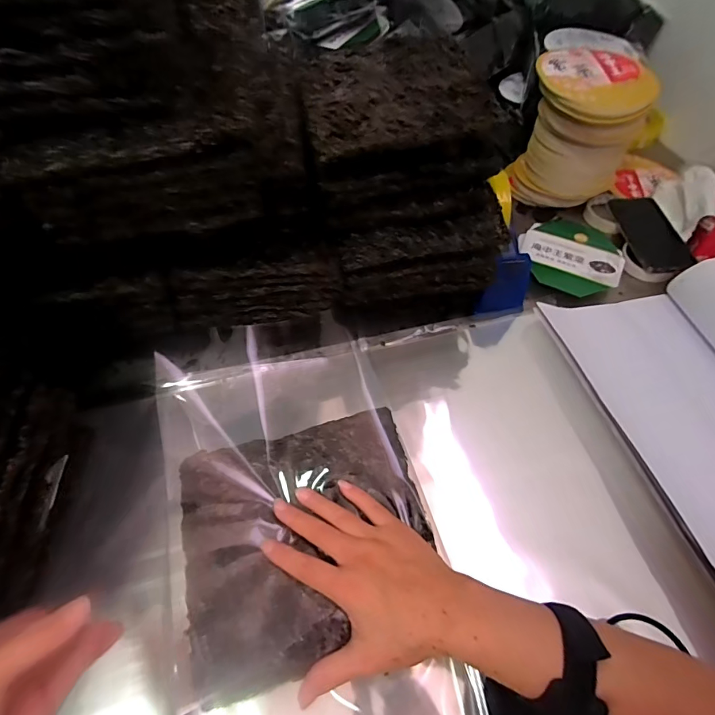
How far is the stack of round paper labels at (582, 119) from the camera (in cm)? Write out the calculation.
Opposite edges: (604, 51), (559, 208)
Physical span ≈ 25.1 cm
Span in pixels = sqrt((604 - 559)^2 + (208 - 51)^2) = 163 px
Focal length ≈ 420 px
Distance from the camera = focal length * physical span / span in pixels = 420 * 25.1 / 163 = 64.7 cm
